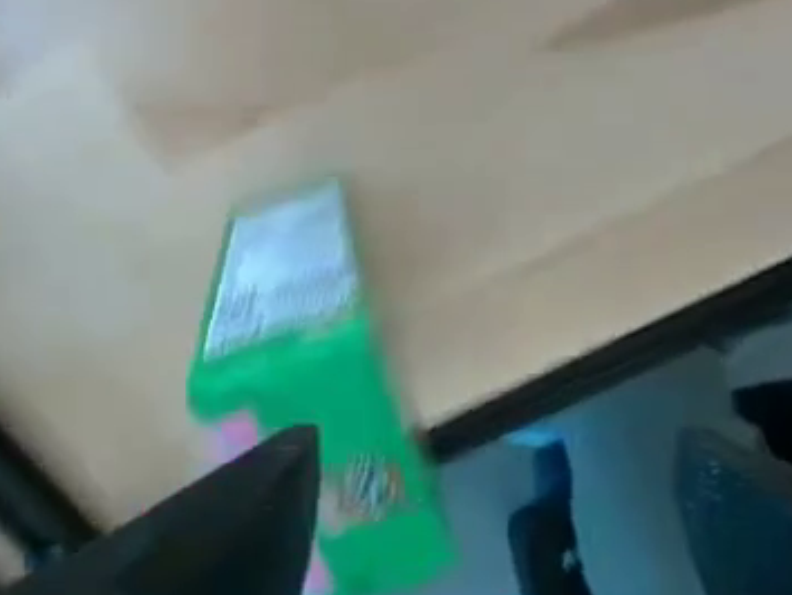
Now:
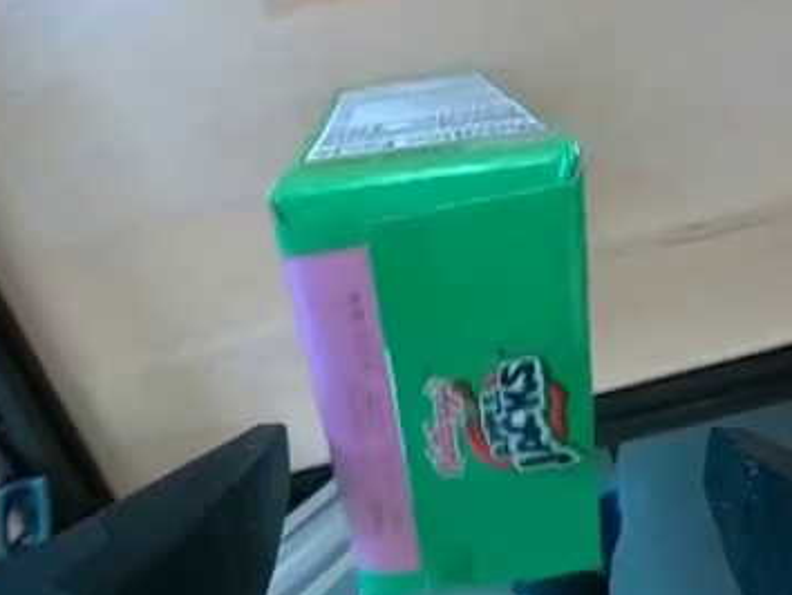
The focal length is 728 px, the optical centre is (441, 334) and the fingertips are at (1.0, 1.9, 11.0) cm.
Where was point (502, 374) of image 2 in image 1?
[356, 465]
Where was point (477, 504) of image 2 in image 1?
[358, 546]
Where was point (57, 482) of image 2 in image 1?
[67, 545]
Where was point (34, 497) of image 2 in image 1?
[53, 565]
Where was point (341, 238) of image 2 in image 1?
[235, 402]
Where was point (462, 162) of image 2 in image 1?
[301, 351]
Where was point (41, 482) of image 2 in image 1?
[57, 549]
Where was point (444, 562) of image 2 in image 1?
[350, 585]
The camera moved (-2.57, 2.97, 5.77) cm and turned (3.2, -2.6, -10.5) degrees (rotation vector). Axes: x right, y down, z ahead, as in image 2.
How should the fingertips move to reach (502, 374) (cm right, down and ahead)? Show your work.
Match in image 1: (356, 465)
Lens distortion: small
Corrected for the turn = (356, 465) rotated by (-3.2, 2.6, 10.5) degrees = (362, 492)
Parallax in x = 362 - 502 = -140 px
Pixels from centre = 362 - 441 = -79 px
Depth = (focal length * move right - pixels from centre * move ahead) / parallax = (728 * (-2.57) - (-79) * 5.77) / (-140) = (-1870.96 - (-455.83)) / (-140) = -1415.13 / (-140) = 10.1 cm
Right of the camera = (x - centre x) * depth / focal length = (502 - 441) * 10.1 / 728 = 0.8 cm
Down from the camera = (y - centre y) * depth / focal length = (374 - 334) * 10.1 / 728 = 0.6 cm
From the fingertips = (right, down, depth) - fingertips = (0.8, 0.6, 10.1) - (1.0, 1.9, 11.0) = (-0.2, -1.3, -0.9) cm
Would closing now pinch that exact spot? maybe
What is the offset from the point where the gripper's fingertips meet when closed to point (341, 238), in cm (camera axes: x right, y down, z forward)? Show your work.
Match in image 1: (235, 402)
Lens distortion: small
Corrected for the turn = (235, 402) rotated by (-3.2, 2.6, 10.5) degrees = (257, 406)
Parallax in y = 406 - 238 = 168 px
Pixels from centre = 406 - 334 = 72 px
Depth = (focal length * move down - pixels from centre * move ahead) / parallax = (728 * 2.97 - 72 * 5.77) / 168 = (2162.16 - 415.44) / 168 = 1746.72 / 168 = 10.4 cm
Right of the camera = (x - centre x) * depth / focal length = (341 - 441) * 10.4 / 728 = -1.4 cm
Down from the camera = (y - centre y) * depth / focal length = (238 - 334) * 10.4 / 728 = -1.4 cm
From the fingertips = (right, down, depth) - fingertips = (-1.4, -1.4, 10.4) - (1.0, 1.9, 11.0) = (-2.4, -3.3, -0.6) cm
Would closing now pinch that exact spot? no
